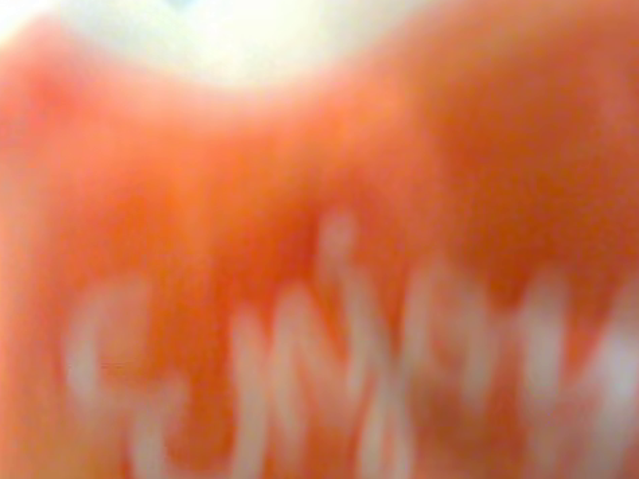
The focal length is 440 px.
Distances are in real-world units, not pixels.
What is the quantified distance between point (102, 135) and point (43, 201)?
0.024 metres

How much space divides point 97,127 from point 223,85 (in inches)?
1.37

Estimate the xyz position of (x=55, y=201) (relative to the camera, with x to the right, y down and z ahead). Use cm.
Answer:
(-7.0, -1.0, 11.6)

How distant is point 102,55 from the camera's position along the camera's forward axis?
112 millimetres

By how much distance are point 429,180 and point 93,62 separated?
9.8 cm

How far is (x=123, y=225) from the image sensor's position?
0.386 ft

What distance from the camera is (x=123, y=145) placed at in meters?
0.115

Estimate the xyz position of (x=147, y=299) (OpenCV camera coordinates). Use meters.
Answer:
(-0.047, 0.016, 0.119)

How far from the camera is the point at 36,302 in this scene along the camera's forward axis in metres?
0.117

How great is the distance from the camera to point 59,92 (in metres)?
0.114

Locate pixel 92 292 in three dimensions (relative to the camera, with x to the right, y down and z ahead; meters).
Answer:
(-0.062, 0.014, 0.118)

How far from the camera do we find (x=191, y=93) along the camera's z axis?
11.5cm

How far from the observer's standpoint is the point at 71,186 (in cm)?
11.5

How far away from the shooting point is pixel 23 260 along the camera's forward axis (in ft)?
0.386

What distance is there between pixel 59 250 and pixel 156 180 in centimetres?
3.2

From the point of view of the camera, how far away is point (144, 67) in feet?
0.373

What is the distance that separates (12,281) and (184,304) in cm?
4.7
